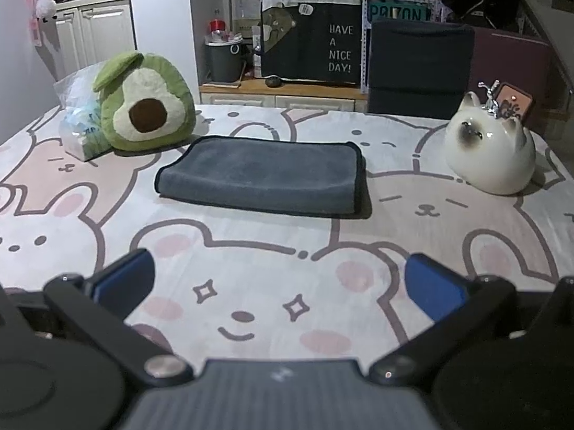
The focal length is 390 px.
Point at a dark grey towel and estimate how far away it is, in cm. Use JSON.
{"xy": [300, 179], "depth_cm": 57.4}
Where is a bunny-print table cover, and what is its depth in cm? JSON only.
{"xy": [244, 283], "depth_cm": 42.2}
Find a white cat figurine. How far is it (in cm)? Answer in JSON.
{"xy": [489, 151], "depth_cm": 52.3}
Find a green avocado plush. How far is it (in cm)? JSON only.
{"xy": [149, 111], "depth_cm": 66.1}
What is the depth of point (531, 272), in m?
0.397
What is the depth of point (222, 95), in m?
2.473
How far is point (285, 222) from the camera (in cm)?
51.4
